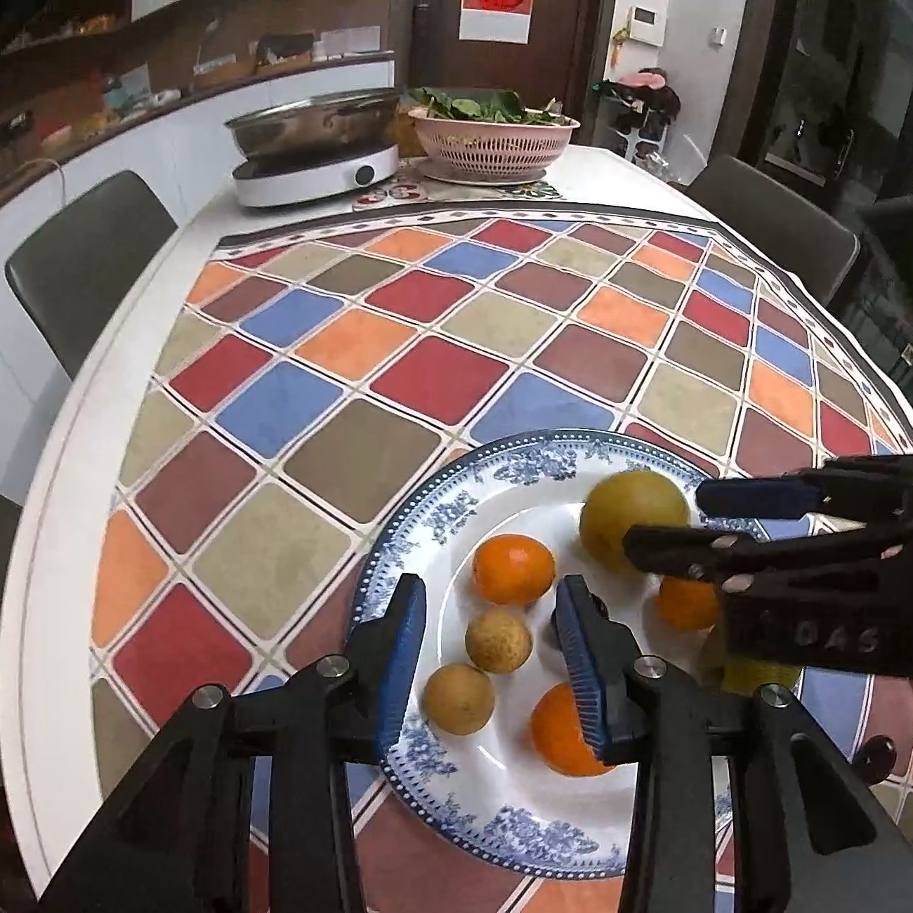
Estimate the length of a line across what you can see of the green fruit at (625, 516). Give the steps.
True size: about 4.8 cm
Edge pixels: (585, 549), (671, 480)
Size in pixels = sqrt((671 - 585)^2 + (549 - 480)^2) = 110 px
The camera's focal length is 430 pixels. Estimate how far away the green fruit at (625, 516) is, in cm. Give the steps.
Depth = focal length * true size / size in pixels = 430 * 4.8 / 110 = 18.8 cm
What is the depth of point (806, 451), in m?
0.26
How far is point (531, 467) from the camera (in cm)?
22.2
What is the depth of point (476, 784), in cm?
13.7
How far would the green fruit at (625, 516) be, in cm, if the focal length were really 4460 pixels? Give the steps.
Depth = focal length * true size / size in pixels = 4460 * 4.8 / 110 = 194.6 cm
